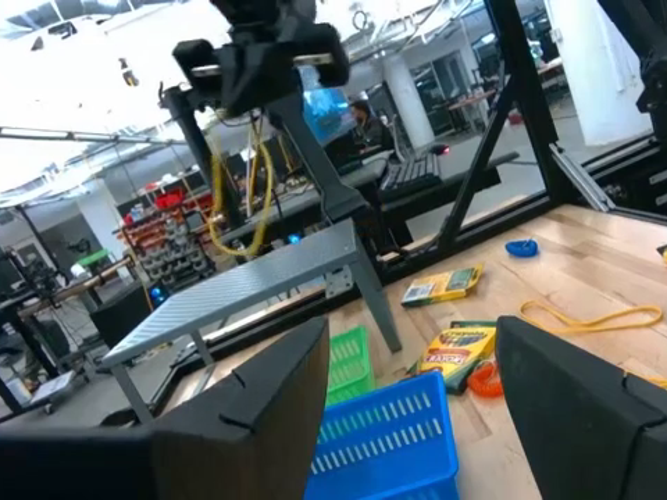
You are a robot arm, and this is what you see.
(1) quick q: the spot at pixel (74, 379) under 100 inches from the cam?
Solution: no
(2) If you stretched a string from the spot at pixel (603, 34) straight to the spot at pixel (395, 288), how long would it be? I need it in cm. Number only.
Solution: 352.9
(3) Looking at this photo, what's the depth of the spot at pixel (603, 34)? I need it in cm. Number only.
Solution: 317.8
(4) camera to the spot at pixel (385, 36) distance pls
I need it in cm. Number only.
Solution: 388.9
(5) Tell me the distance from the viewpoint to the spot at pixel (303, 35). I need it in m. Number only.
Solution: 0.449
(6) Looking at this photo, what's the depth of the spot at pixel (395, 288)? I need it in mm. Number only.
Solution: 737
